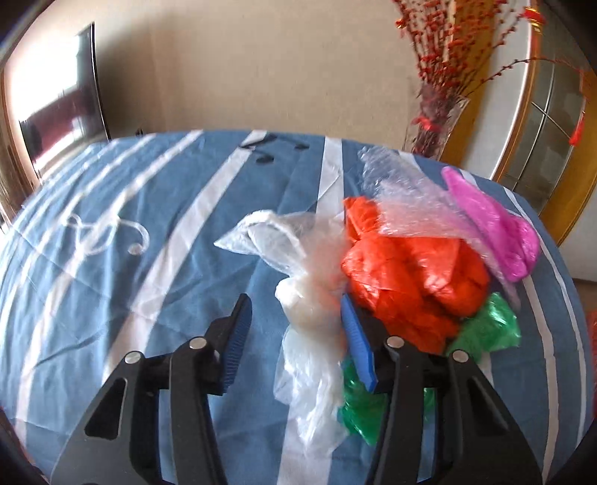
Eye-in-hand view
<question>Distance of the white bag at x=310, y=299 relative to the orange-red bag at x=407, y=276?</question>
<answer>2.5 in</answer>
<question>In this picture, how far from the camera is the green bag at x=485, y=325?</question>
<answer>4.4 in</answer>
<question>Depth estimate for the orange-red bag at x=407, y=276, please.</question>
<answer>5.2 in</answer>
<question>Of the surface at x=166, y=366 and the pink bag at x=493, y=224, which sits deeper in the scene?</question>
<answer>the pink bag at x=493, y=224</answer>
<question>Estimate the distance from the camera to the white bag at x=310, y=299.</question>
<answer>4.9 in</answer>
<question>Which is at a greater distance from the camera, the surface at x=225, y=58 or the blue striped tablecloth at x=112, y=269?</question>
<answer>the surface at x=225, y=58</answer>
